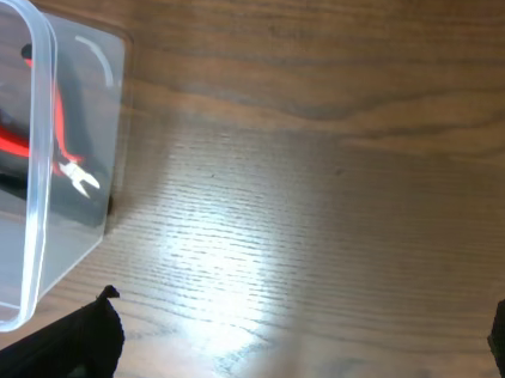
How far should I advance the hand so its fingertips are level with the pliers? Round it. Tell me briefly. 20cm in the pointing direction.
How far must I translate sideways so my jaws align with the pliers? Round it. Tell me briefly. 22cm to the left.
